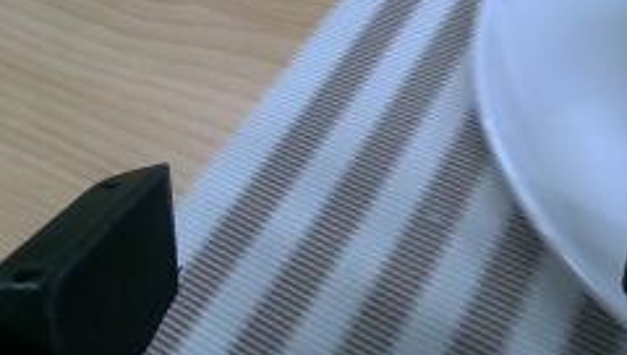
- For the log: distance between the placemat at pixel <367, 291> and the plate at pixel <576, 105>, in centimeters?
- It's about 7.7 cm.
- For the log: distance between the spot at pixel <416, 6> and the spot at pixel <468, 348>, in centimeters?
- It's about 11.7 cm.
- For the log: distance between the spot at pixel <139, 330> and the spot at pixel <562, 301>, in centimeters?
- It's about 9.7 cm.
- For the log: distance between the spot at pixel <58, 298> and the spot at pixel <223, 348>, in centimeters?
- It's about 7.8 cm.
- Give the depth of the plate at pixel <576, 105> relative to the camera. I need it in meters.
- 0.153 m, roughly.
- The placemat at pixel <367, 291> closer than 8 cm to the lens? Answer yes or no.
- No.
